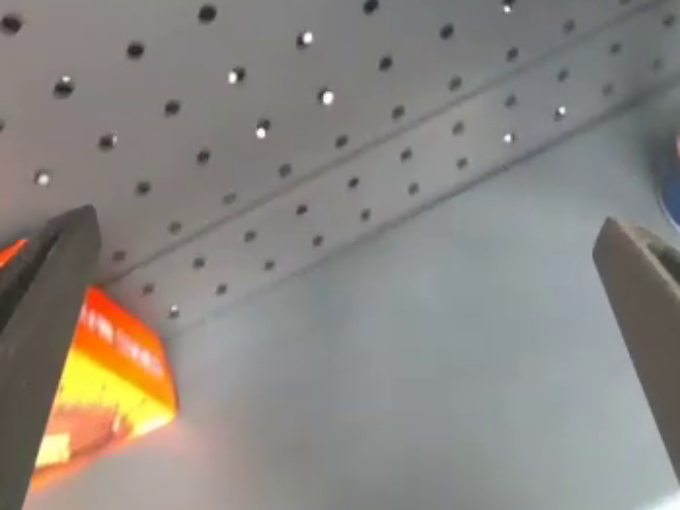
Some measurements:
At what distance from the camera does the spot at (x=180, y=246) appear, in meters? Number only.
0.258
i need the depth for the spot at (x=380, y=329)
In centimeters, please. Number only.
27.6
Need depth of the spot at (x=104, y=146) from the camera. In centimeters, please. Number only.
21.0
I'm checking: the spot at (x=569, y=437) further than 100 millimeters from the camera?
yes
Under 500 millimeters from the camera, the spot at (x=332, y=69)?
yes
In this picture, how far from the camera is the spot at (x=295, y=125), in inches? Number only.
9.3
